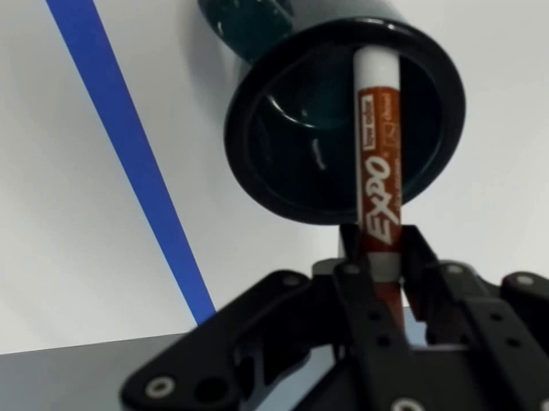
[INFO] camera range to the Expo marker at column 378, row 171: 16.3 cm.
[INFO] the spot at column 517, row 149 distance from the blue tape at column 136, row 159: 27.2 cm.
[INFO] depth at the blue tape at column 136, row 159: 29.8 cm.
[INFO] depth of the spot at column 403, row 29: 14.8 cm.
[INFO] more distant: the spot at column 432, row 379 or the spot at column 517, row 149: The spot at column 517, row 149.
